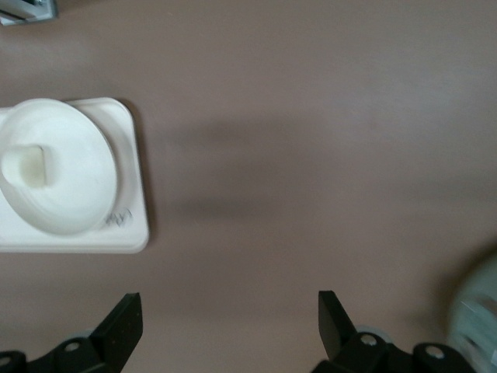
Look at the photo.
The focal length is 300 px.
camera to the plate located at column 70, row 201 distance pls 0.459 metres
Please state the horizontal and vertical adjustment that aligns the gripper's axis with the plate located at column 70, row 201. 0.263 metres left / 0.004 metres up
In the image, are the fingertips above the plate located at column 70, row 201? no
